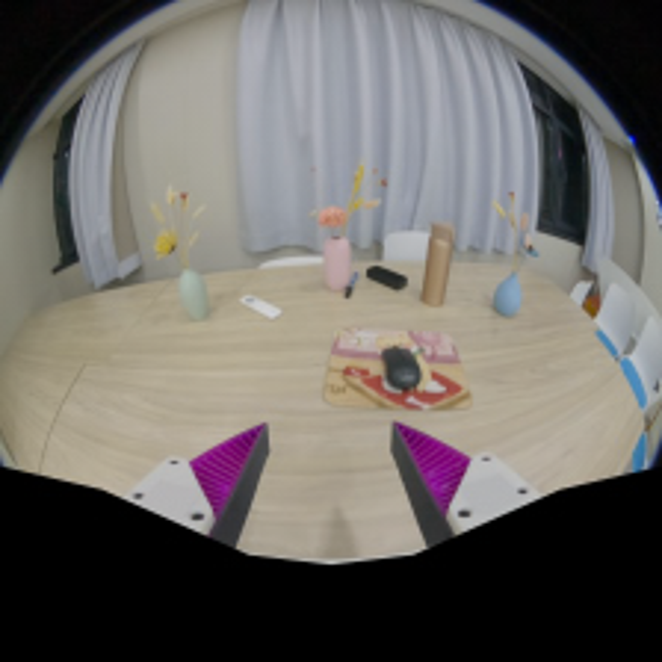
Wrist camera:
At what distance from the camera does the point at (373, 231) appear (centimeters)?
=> Around 120.6 centimeters.
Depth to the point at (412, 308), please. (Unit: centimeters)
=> Around 63.2 centimeters.
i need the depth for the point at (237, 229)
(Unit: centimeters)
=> Around 116.2 centimeters.
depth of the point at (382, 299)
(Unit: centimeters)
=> Around 66.5 centimeters.
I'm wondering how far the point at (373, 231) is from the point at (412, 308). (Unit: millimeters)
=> Around 717 millimeters.
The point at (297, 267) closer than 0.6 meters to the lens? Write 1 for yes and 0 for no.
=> 0
